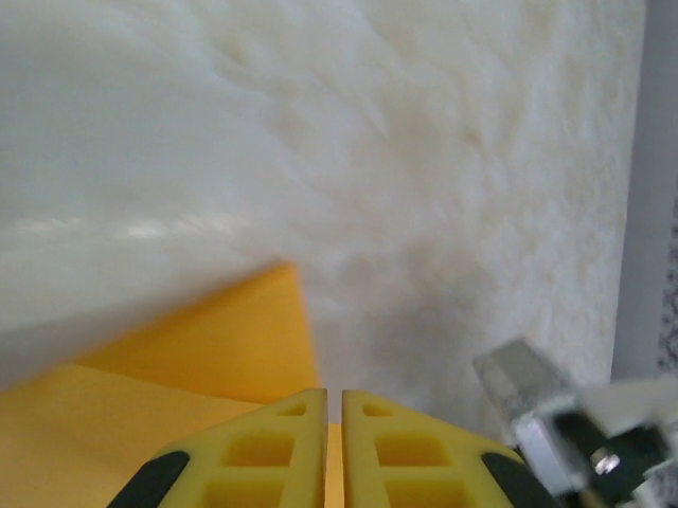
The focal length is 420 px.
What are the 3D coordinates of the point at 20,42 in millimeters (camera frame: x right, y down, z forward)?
(-69, -48, 91)

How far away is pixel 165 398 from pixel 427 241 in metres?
0.140

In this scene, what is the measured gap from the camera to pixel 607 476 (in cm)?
12.3

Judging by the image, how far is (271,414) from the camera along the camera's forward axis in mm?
78

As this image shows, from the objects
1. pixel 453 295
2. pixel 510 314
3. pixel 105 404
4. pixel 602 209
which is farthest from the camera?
pixel 602 209

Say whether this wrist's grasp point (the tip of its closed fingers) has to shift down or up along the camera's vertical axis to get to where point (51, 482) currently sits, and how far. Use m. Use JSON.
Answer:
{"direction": "down", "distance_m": 0.023}

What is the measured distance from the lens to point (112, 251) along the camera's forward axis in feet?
0.358

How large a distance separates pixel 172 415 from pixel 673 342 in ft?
2.109

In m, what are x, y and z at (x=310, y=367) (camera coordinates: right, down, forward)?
(-0.008, 0.043, 0.163)

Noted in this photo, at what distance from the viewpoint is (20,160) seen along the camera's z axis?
0.093 metres

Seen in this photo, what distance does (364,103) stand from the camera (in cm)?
16.8

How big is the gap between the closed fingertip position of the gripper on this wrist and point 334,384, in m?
0.082

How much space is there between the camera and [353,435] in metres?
0.070

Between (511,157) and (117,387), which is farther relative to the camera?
(511,157)

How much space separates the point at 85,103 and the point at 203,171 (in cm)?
3.4

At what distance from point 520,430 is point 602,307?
0.421 m

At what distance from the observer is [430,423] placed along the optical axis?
0.242 feet

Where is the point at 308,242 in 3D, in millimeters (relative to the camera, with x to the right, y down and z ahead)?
(-9, -5, 156)

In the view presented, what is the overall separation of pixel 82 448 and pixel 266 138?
0.342ft

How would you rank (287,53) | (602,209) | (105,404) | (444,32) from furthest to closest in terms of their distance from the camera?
(602,209), (444,32), (287,53), (105,404)

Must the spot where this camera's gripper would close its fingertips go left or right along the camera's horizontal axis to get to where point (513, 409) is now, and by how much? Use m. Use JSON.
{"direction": "right", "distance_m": 0.057}

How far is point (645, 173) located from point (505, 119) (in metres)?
0.399

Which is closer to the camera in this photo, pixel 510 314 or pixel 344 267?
pixel 344 267

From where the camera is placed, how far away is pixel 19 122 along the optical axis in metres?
0.093

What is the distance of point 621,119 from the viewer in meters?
0.444

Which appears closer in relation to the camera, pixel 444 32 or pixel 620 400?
pixel 620 400

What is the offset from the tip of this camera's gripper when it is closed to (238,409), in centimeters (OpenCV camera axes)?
(-3.2, 1.7, 4.7)
